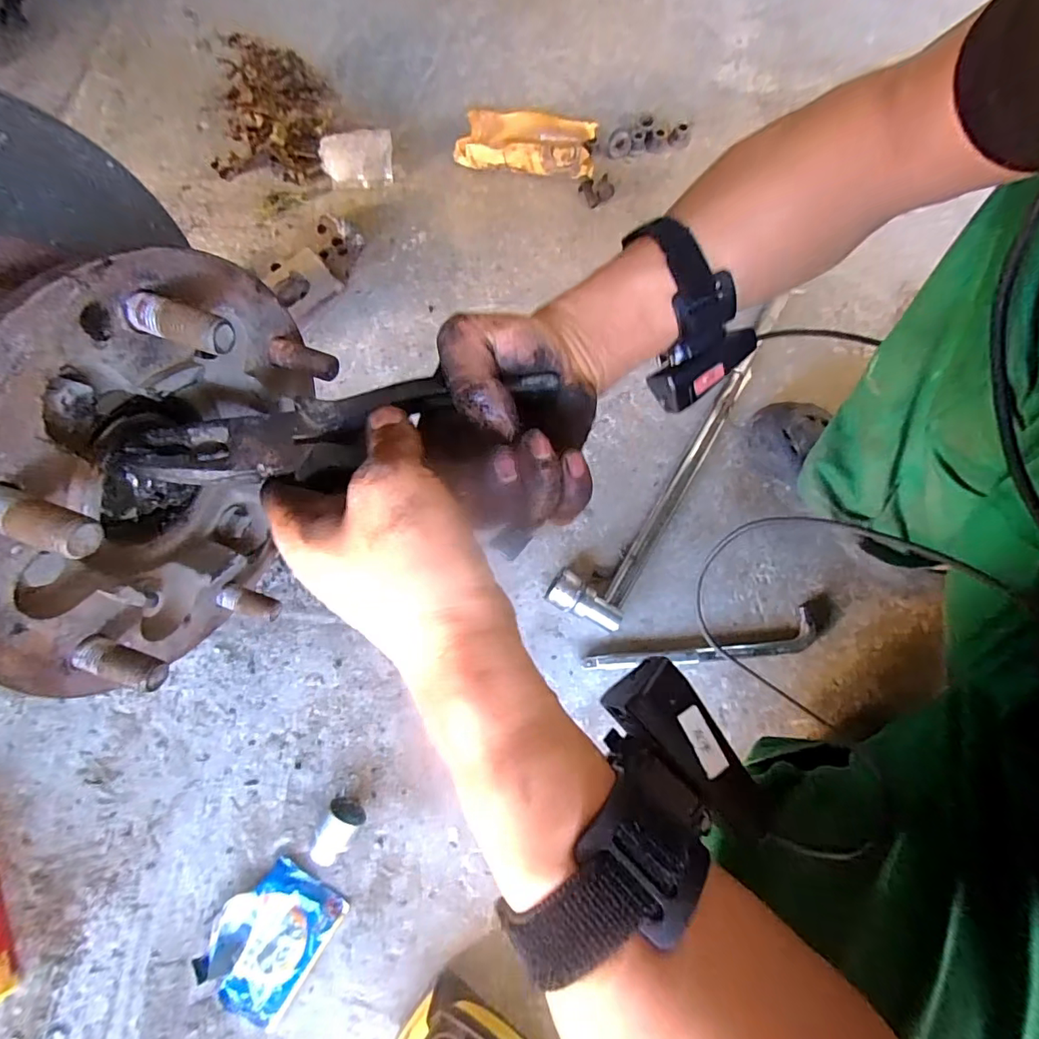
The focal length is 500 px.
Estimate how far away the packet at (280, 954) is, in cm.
47.5
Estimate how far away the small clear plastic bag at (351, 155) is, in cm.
67.8
